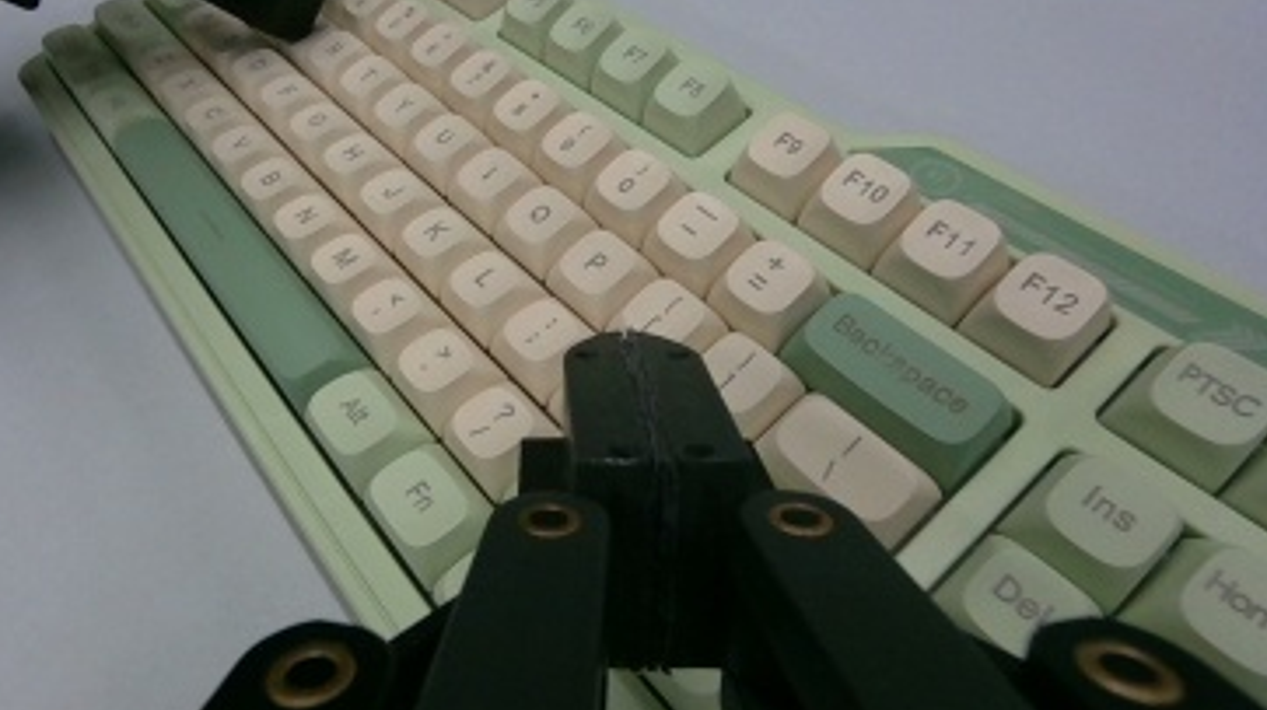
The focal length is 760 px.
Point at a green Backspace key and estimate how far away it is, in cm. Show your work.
Position in the image: (901, 386)
Endpoints: (813, 315), (989, 454)
Apparent size = sqrt((989 - 813)**2 + (454 - 315)**2) = 224 px
Real size ~ 3.6 cm
Depth = focal length * real size / apparent size = 760 * 3.6 / 224 = 12.2 cm
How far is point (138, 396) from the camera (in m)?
0.192
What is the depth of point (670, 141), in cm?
17.5
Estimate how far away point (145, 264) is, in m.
0.188
